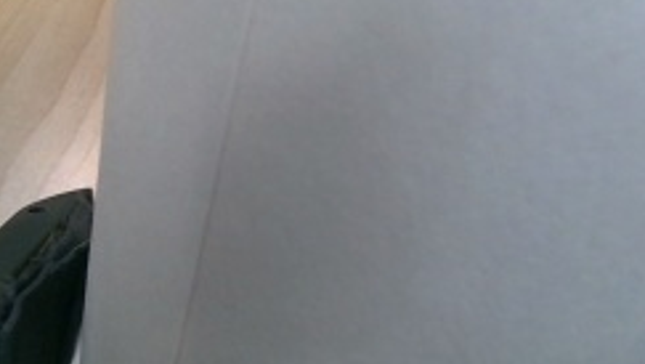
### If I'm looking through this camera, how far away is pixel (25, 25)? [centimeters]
Approximately 21.8 centimetres

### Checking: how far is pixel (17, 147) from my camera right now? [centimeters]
Approximately 18.6 centimetres

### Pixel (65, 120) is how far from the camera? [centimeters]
Approximately 19.8 centimetres

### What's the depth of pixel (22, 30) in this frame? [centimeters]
Approximately 21.6 centimetres

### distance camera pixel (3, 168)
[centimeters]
Approximately 18.0 centimetres

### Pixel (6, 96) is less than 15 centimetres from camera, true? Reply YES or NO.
NO

